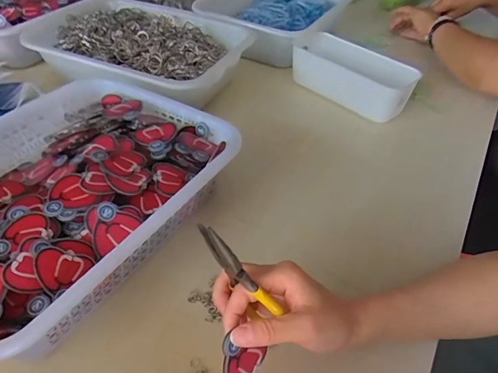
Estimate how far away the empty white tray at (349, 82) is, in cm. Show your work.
Edges: (292, 50), (410, 97)
True span ≈ 21.6 cm
Span in pixels = √((410 − 292)² + (97 − 50)²) = 127 px
Focal length ≈ 390 px
Distance = focal length × true span ÷ span in pixels = 390 × 21.6 ÷ 127 = 66.3 cm
